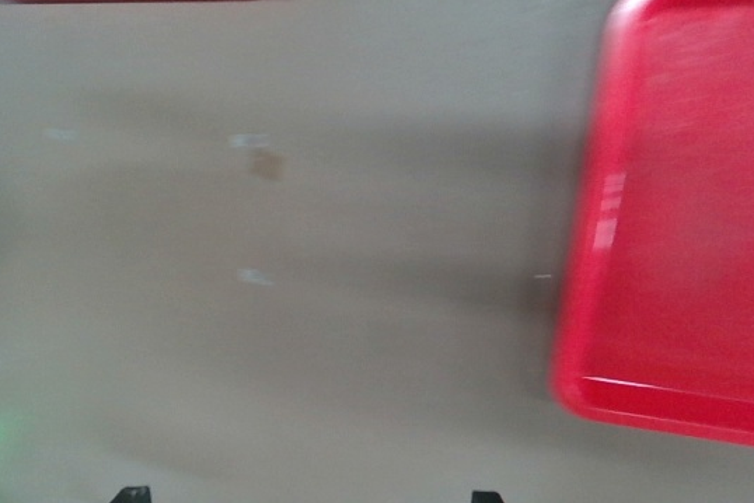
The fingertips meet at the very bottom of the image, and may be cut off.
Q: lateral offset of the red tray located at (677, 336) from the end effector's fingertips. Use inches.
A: right by 10.8
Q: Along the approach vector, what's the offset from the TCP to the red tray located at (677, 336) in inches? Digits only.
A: 10.6
